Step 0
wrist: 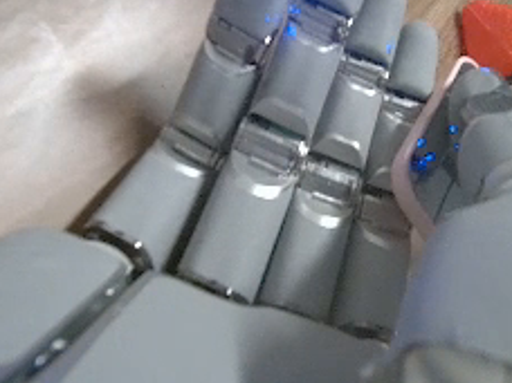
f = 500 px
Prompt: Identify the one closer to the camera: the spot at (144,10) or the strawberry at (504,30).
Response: The spot at (144,10) is the nearer one.

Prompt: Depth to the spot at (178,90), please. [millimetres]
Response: I'd say 152mm.

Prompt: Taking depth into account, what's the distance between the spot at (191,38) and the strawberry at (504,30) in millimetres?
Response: Around 181mm.

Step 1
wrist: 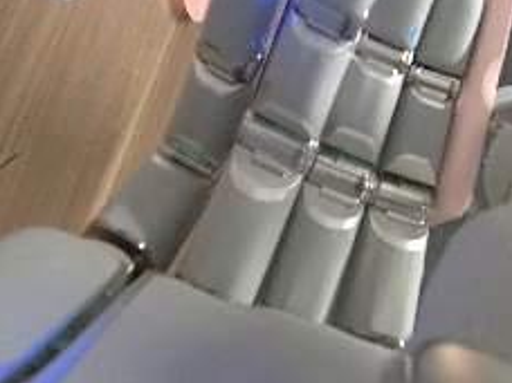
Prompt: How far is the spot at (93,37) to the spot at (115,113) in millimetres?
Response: 61mm or so.

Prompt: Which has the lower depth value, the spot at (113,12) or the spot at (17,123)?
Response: The spot at (17,123) is nearer the lens.

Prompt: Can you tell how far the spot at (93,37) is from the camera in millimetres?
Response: Its depth is about 279mm.

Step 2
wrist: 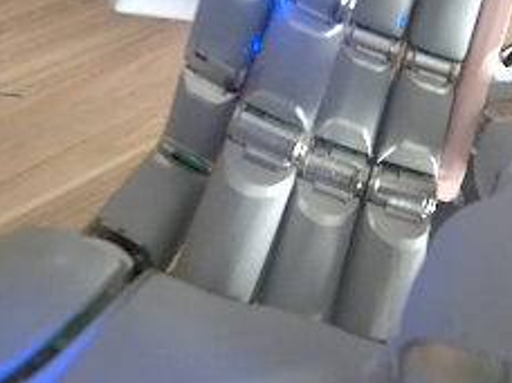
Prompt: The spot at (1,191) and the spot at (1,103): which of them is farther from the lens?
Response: The more distant is the spot at (1,191).

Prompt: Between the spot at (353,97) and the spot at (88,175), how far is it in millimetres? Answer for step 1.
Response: approx 250mm

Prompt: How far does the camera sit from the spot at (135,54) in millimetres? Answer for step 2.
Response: Depth: 311mm.

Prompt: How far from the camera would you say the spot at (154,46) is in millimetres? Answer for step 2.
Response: The camera is 314mm from the spot at (154,46).

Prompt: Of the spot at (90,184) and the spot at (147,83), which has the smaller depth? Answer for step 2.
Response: The closer one is the spot at (147,83).

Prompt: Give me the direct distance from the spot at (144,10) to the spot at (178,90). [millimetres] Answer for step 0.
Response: I'd say 22mm.

